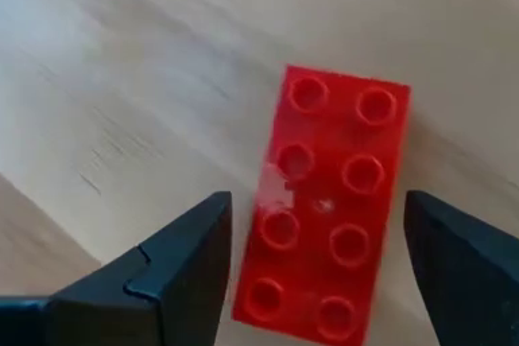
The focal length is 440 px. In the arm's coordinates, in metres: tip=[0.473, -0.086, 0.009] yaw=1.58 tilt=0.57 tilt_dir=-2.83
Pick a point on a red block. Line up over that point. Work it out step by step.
Red block: at (324, 210)
Where the gripper would land: (325, 209)
Offset right in the image ≈ 0.000 m
Offset up in the image ≈ 0.000 m
Image right, in the arm's axes = (cos(yaw), sin(yaw)) = (cos(1.58), sin(1.58)) = (-0.009, 1.000)
Image up, in the arm's axes = (-sin(yaw), cos(yaw)) = (-1.000, -0.009)
Move = offset right · image right + offset up · image up = 0.000 · (-0.009, 1.000) + 0.000 · (-1.000, -0.009) = (0.000, 0.000) m
Goal = tip + move = (0.473, -0.086) + (0.000, 0.000) = (0.473, -0.086) m
Length of the move = √(0.000² + 0.000²) = 0.000 m
Lined up already (within 0.02 m)? 0.000 < 0.02, so yes
